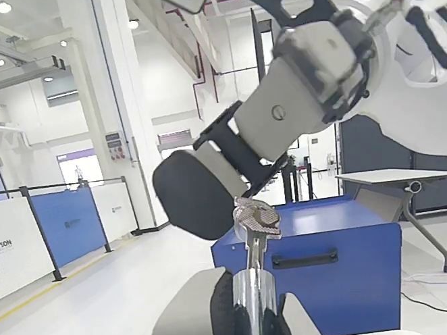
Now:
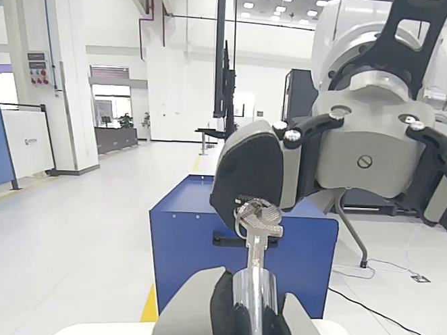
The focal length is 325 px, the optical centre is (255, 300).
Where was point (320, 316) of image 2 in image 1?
[397, 327]
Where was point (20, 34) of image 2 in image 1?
[97, 120]
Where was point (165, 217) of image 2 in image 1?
[225, 251]
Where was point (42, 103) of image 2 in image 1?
[122, 175]
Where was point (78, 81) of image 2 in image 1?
[149, 150]
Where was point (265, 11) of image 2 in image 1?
hidden
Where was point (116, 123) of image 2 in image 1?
hidden
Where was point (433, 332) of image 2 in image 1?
out of view
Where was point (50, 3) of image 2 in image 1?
[117, 89]
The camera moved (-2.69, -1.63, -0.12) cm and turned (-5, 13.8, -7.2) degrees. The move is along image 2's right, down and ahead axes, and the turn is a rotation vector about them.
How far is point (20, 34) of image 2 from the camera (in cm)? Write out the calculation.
In image 1: (97, 120)
Lens distortion: too large to triangulate
Depth by eye ≈ 407.0 cm
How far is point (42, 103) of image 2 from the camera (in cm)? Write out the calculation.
In image 1: (122, 175)
Lens distortion: too large to triangulate
Depth by eye ≈ 473.1 cm
